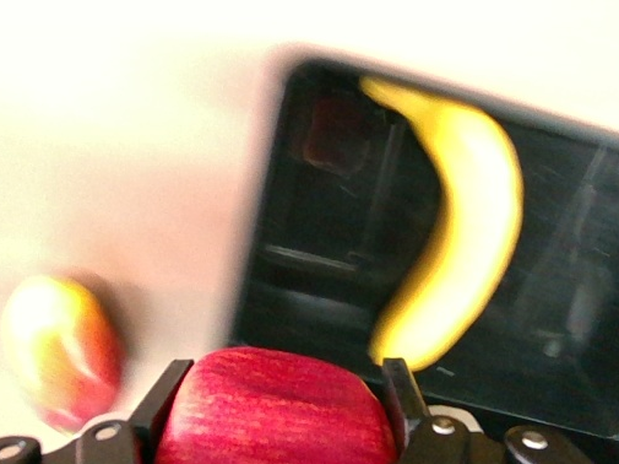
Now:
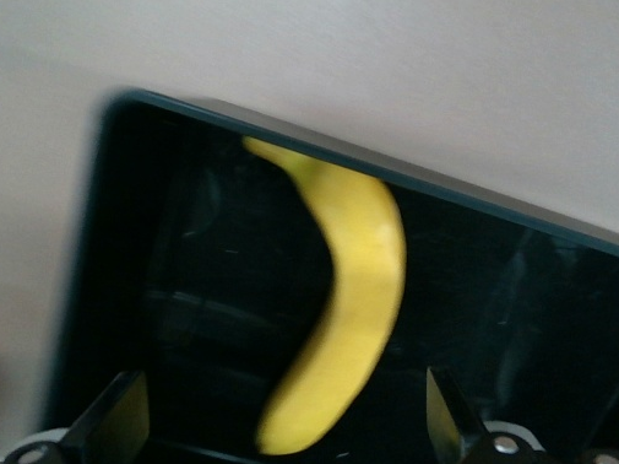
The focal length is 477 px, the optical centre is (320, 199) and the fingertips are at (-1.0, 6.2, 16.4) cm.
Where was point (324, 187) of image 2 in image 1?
[440, 126]
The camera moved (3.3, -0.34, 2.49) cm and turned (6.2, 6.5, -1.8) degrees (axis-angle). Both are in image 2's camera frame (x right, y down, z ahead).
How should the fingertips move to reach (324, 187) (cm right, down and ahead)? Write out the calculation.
In image 1: (440, 126)
Lens distortion: small
Without the rotation = (440, 126) rotated by (-6.2, -6.5, 1.8) degrees = (384, 182)
Disparity in x = 384 − 324 = 60 px
Pixels from centre = 384 − 320 = 64 px
Depth = (focal length × move right − pixels from centre × move ahead) / disparity = (477 × 3.3 − 64 × 2.49) / 60 = (1574.1 − 159.36) / 60 = 1414.74 / 60 = 23.6 cm
Right of the camera = (x − centre x) × depth / focal length = (324 − 320) × 23.6 / 477 = 0.2 cm
Down from the camera = (y − centre y) × depth / focal length = (187 − 199) × 23.6 / 477 = -0.6 cm
From the fingertips = (right, down, depth) − fingertips = (0.2, -0.6, 23.6) − (-1.0, 6.2, 16.4) = (1.2, -6.8, 7.2) cm
Between the fingers? no
